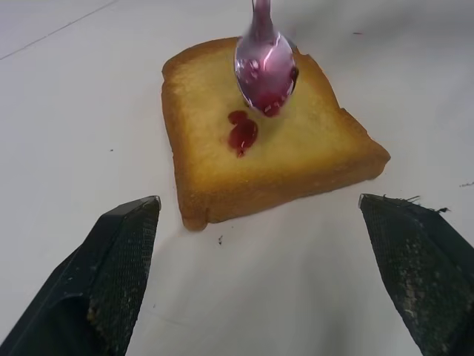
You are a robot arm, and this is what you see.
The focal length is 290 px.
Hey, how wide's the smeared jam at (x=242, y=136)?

1.5 centimeters

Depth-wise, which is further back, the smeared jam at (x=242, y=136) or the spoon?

the smeared jam

